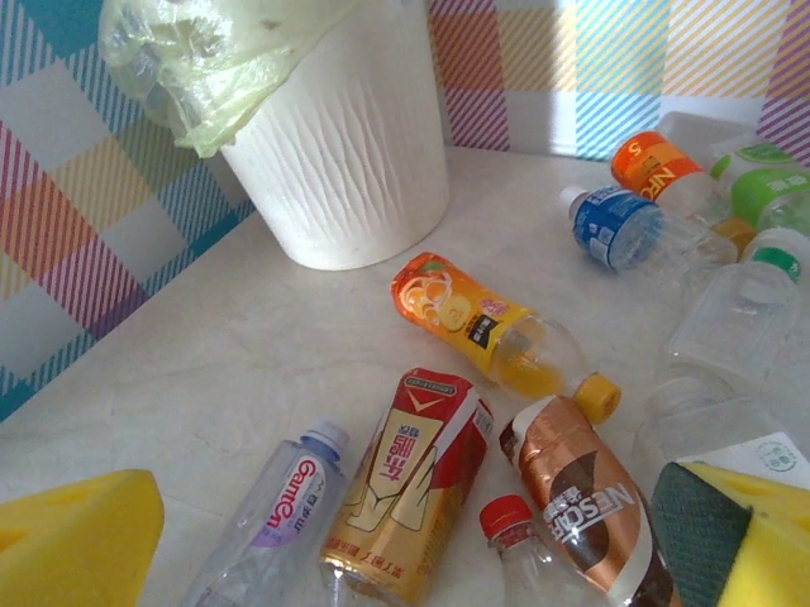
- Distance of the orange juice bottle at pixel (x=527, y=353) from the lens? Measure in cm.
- It's 35.8 centimetres away.
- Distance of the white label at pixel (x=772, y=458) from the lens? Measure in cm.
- It's 26.3 centimetres away.
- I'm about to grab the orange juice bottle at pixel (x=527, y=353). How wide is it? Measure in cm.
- I'd put it at 5.7 centimetres.
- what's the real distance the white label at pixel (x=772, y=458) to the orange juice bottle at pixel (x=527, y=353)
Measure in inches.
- Roughly 5.9 inches in a straight line.
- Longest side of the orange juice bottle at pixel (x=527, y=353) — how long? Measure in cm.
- I'd guess 20.3 centimetres.
